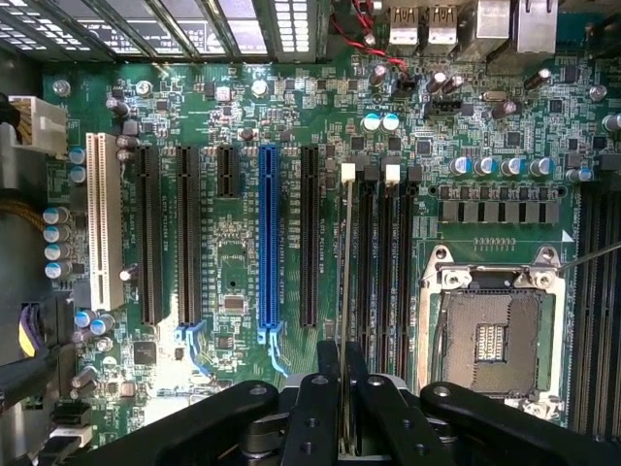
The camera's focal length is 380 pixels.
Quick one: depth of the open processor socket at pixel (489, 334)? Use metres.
approximately 0.199 m

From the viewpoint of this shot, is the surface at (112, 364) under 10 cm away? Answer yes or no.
no

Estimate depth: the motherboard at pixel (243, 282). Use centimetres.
approximately 19.9 cm

